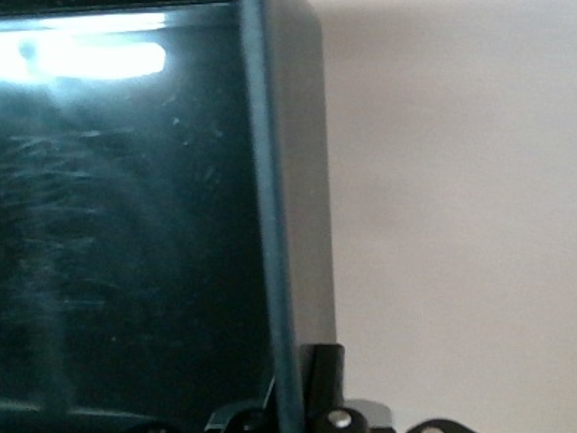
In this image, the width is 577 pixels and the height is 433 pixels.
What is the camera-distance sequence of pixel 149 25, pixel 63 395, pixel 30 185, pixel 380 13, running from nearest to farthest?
pixel 149 25 → pixel 30 185 → pixel 63 395 → pixel 380 13

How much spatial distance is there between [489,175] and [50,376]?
0.23 metres

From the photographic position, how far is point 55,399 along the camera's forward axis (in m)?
0.26

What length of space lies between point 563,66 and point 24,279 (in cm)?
27.0

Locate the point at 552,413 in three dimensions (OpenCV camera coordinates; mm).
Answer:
(165, 123, 349)

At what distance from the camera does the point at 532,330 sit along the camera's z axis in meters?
0.33

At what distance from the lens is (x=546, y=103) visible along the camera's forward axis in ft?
0.92

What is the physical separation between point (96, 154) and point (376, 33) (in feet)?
0.51

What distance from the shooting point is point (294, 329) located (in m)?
0.11

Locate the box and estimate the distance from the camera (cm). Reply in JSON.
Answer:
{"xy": [68, 239], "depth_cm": 24.0}

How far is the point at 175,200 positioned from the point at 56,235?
0.05 m

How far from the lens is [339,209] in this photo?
332 millimetres

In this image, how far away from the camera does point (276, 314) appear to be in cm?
11.0

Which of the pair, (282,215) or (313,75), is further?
(313,75)

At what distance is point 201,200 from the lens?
22.3cm

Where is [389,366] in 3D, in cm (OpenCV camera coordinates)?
(6.5, 9.5, 36.4)

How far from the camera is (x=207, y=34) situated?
20.3 cm

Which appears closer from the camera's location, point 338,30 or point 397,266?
point 338,30
